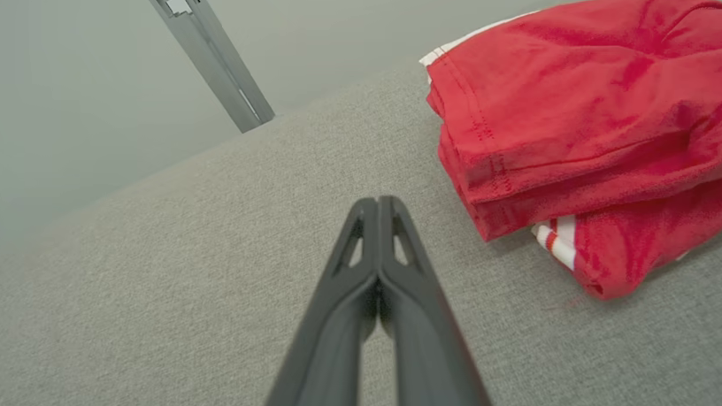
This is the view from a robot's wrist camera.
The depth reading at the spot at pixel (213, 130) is 79.1 cm.
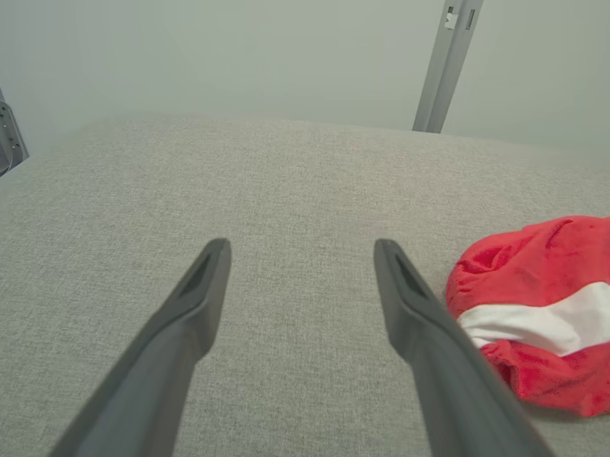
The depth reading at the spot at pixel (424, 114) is 78.8 cm.
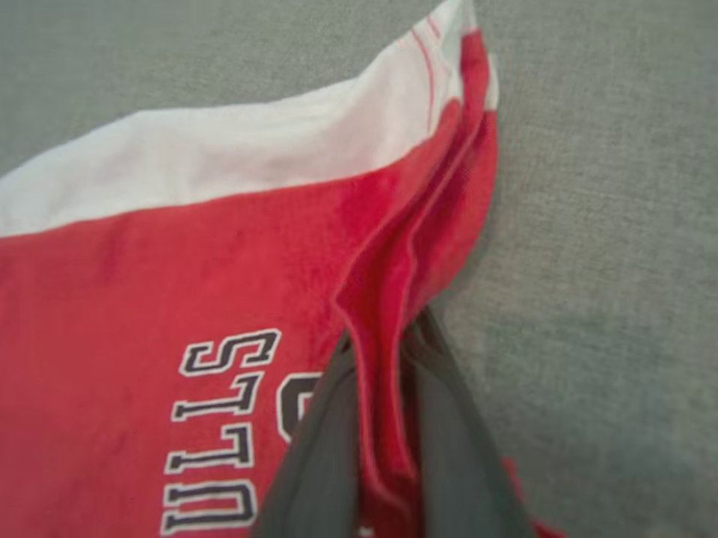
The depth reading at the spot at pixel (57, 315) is 12.8 cm.
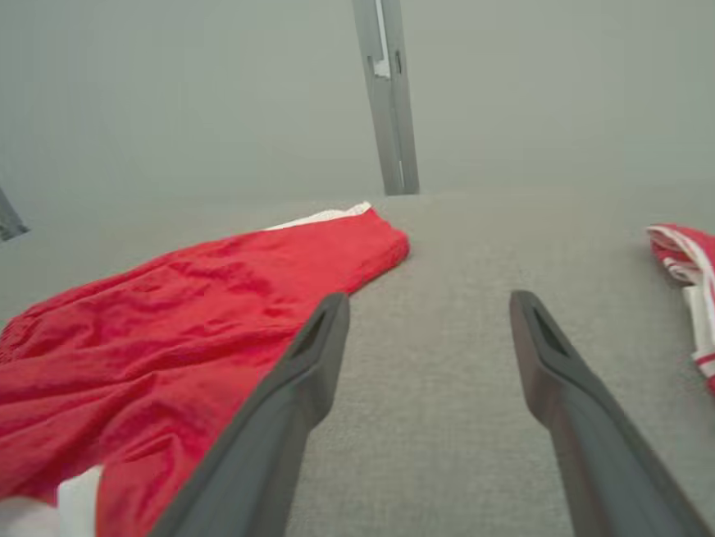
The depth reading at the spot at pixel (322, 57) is 72.0 cm.
